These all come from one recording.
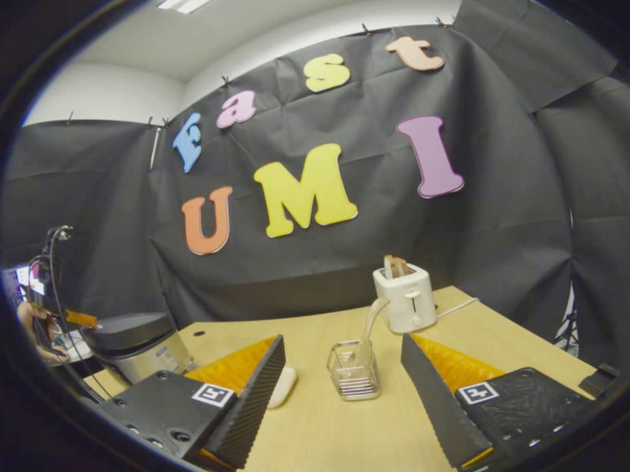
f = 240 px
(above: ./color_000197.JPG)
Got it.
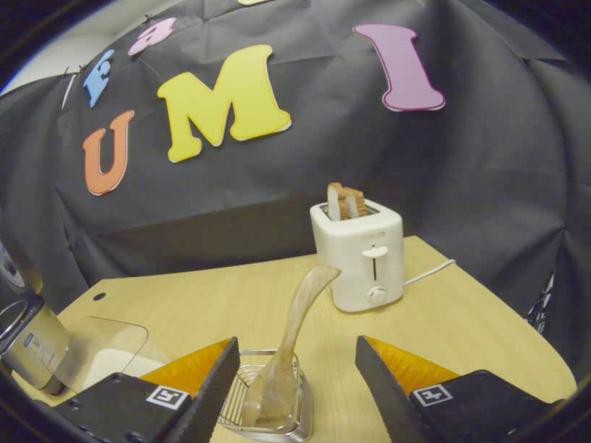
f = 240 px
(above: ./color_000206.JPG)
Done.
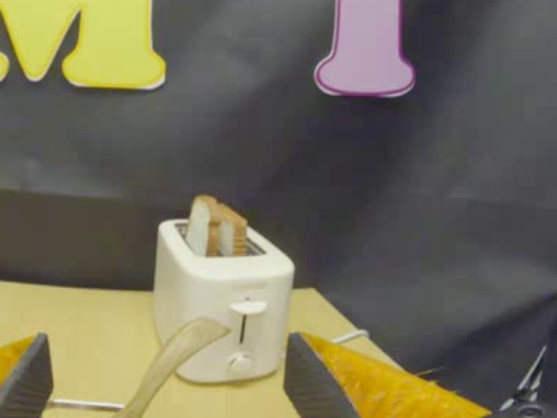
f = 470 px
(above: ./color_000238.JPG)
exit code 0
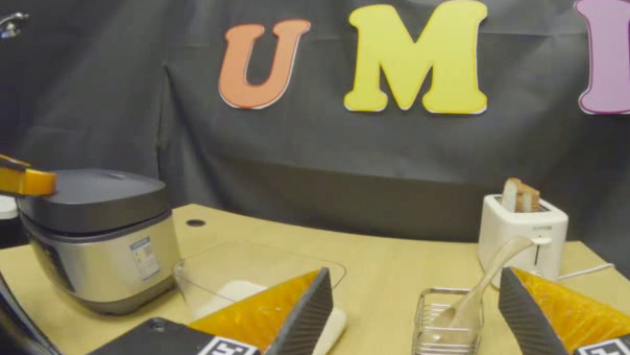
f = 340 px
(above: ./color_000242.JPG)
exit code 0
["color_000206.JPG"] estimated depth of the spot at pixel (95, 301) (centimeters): 52.1
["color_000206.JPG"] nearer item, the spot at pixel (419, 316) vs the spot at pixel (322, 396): spot at pixel (322, 396)
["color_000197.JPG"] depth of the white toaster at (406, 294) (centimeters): 50.8
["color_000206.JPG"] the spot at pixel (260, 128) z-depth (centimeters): 52.9
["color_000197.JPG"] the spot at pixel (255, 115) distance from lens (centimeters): 91.4
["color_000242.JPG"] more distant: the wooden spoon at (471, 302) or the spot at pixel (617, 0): spot at pixel (617, 0)
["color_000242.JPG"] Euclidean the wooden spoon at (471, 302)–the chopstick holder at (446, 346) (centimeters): 6.3
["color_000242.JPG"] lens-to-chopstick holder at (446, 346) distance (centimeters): 30.3
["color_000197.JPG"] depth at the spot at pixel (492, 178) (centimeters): 59.9
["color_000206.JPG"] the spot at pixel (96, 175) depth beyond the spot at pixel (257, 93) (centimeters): 13.7
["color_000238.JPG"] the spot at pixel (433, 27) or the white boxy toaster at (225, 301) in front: white boxy toaster at (225, 301)
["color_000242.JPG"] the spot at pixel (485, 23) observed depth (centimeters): 64.3
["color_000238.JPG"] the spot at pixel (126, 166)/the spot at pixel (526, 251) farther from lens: spot at pixel (526, 251)
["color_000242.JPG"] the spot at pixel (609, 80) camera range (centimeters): 50.0
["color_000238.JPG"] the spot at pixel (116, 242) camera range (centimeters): 66.3
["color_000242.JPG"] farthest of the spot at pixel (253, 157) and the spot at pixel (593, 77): spot at pixel (253, 157)
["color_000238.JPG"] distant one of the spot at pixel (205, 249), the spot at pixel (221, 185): spot at pixel (221, 185)
